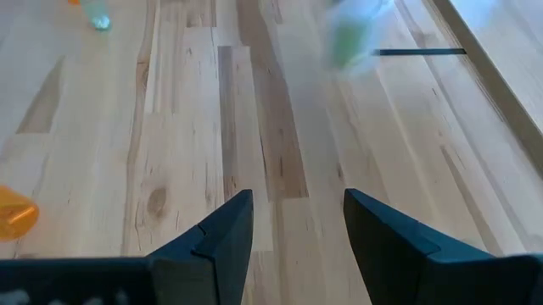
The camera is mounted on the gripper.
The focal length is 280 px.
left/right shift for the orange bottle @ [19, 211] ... left 24 centimetres
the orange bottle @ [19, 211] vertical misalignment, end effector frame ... down 8 centimetres
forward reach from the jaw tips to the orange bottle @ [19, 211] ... 11 centimetres
